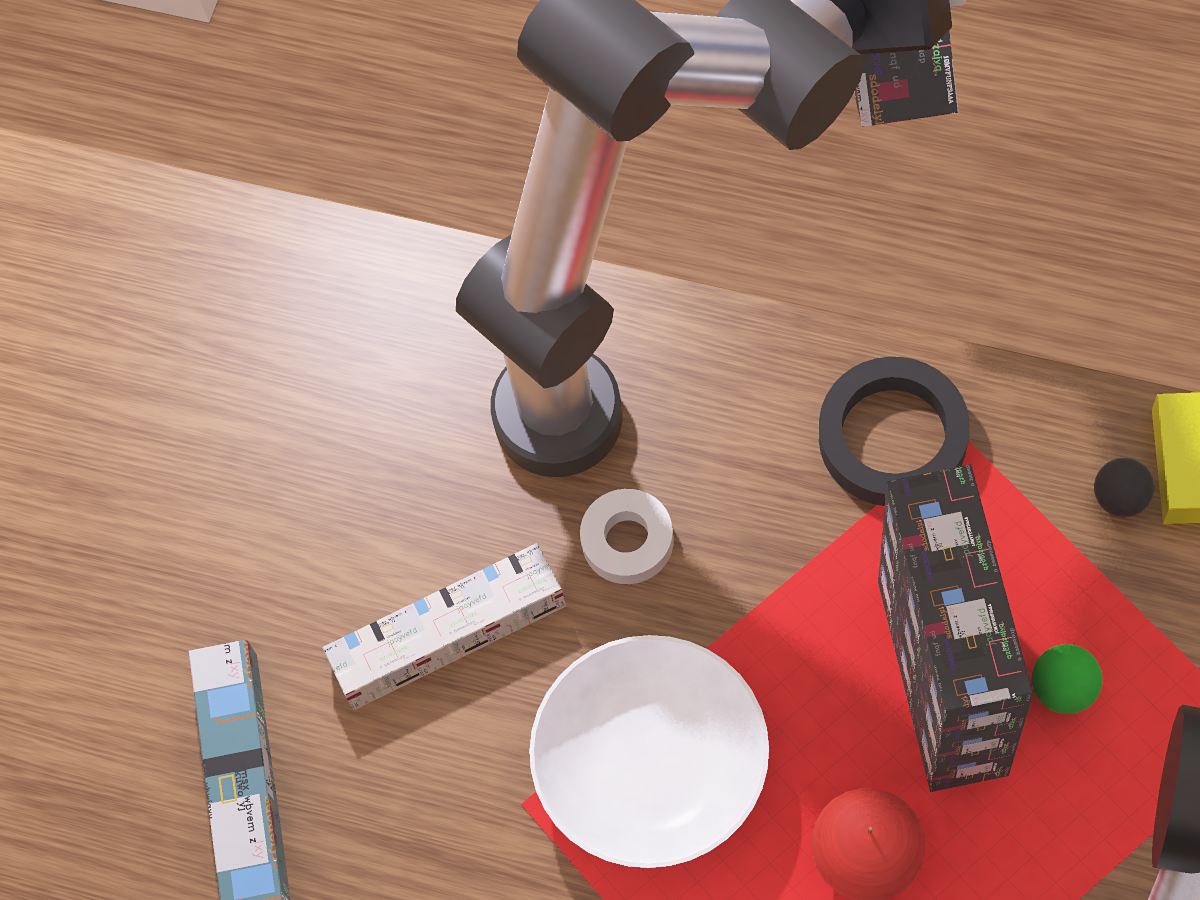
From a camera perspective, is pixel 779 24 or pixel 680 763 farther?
pixel 680 763

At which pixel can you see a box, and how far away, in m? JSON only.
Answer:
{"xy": [952, 628], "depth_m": 1.595}

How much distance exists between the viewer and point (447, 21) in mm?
2813

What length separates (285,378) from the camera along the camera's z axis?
1.916m

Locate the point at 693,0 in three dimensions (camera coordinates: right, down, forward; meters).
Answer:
(0.103, -0.497, 2.801)

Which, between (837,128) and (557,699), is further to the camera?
(837,128)

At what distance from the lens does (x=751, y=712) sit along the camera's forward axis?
69.11 inches

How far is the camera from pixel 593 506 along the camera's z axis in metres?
1.838

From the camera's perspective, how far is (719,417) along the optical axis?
1.879 meters

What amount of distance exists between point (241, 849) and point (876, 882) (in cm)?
43.4

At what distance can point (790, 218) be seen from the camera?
2.690 meters

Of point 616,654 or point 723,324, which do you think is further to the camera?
point 723,324

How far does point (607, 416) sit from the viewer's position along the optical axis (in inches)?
72.72

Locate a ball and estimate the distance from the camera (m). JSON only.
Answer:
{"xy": [1124, 487], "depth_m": 1.791}

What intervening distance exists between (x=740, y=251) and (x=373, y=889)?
43.16 inches

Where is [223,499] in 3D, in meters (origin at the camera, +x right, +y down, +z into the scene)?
(-0.280, 0.037, 1.882)

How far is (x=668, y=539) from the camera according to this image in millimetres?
1825

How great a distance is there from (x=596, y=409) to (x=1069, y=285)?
939 millimetres

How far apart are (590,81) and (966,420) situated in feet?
1.557
